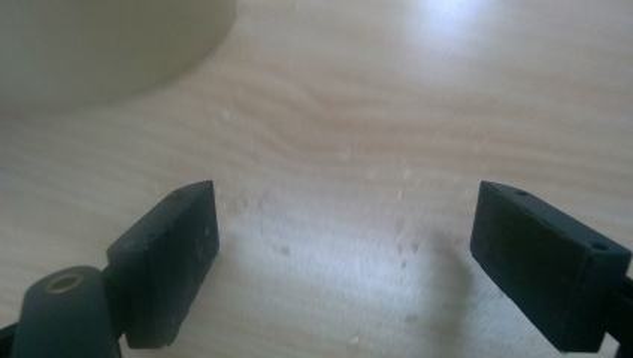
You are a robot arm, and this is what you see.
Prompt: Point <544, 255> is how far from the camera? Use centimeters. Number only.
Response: 7.1

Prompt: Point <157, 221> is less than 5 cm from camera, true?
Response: no

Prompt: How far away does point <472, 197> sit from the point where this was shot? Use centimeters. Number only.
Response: 12.9

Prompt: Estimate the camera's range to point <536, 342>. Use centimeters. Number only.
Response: 10.0

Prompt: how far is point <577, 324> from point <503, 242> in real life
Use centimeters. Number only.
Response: 2.2

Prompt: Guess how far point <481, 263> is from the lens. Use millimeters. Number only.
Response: 90

